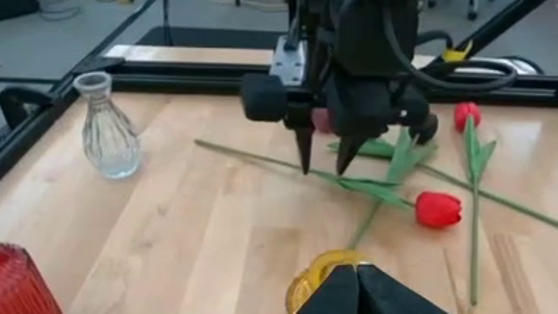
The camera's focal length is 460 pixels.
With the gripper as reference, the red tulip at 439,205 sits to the right.
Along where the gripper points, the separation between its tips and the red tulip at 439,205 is 333 mm.
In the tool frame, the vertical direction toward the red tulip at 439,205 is down.
